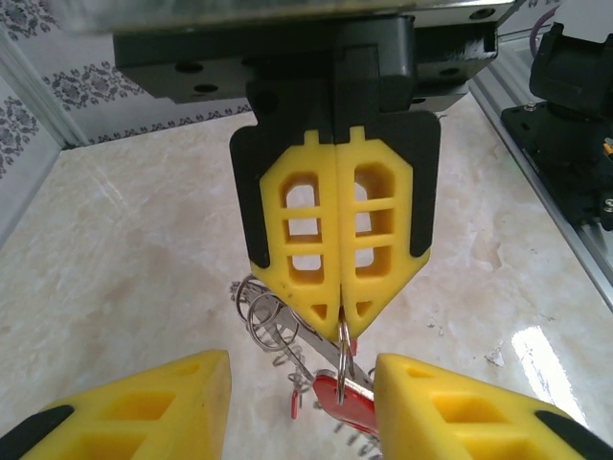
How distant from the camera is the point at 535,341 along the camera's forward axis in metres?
0.307

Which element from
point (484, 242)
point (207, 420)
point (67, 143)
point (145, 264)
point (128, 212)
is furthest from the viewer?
point (67, 143)

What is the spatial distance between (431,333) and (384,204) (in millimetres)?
269

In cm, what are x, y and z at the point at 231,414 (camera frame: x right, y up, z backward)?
(-5.9, -15.6, -32.2)

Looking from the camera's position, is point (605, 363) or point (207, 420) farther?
point (605, 363)

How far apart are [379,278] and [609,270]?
0.341m

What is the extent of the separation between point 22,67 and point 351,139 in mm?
789

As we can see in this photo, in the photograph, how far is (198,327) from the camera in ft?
1.265

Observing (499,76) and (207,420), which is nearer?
(207,420)

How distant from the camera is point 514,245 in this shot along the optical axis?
369 millimetres

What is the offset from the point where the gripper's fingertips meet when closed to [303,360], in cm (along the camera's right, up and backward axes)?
(0.2, -8.0, -24.3)

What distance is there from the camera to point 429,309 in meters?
0.345

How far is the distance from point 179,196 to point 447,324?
0.385 m

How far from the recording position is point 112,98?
0.702m

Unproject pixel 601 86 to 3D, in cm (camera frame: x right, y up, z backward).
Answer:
(25.7, 12.4, -31.7)

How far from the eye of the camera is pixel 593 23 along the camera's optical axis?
307 mm

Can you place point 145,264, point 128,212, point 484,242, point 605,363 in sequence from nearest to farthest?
1. point 605,363
2. point 484,242
3. point 145,264
4. point 128,212

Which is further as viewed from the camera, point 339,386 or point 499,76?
point 499,76

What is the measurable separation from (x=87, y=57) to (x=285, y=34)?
0.719m

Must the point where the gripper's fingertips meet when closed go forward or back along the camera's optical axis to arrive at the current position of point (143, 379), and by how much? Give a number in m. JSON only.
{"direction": "back", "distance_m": 0.019}

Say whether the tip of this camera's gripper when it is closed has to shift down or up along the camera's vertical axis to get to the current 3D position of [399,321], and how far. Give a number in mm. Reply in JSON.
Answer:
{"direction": "down", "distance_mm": 46}

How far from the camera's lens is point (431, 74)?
11.6 cm

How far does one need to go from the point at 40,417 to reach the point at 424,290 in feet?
1.111

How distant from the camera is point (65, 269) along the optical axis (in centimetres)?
48.5

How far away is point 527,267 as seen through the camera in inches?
13.79

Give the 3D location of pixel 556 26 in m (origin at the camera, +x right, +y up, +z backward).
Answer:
(0.226, 0.181, -0.327)

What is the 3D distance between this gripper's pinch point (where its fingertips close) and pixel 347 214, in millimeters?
41
